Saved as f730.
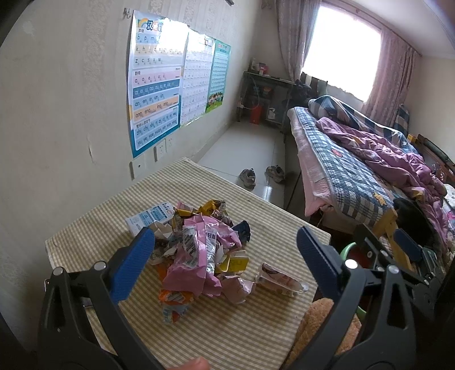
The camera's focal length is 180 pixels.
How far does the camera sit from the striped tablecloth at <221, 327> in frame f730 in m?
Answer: 0.22 m
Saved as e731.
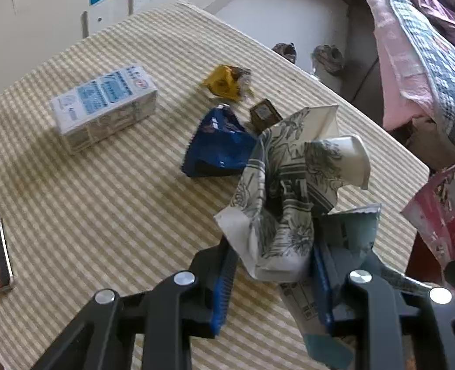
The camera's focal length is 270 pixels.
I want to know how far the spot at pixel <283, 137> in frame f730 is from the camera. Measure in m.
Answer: 2.22 m
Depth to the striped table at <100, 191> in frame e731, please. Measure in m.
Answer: 0.24 m
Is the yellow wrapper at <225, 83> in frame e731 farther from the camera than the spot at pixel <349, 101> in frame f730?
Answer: No
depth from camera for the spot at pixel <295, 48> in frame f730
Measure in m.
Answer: 1.84 m
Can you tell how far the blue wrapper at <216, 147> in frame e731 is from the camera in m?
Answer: 0.25 m
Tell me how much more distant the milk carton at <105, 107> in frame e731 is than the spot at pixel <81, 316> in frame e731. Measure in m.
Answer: 0.18 m
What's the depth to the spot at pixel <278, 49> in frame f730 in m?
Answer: 2.02 m
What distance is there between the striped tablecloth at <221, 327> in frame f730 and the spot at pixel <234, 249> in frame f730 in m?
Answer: 0.15 m
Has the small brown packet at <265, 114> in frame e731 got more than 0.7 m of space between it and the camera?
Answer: No
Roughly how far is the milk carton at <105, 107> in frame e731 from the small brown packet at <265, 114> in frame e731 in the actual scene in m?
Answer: 0.16 m
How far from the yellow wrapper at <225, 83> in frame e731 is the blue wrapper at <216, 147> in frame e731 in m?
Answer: 0.09 m
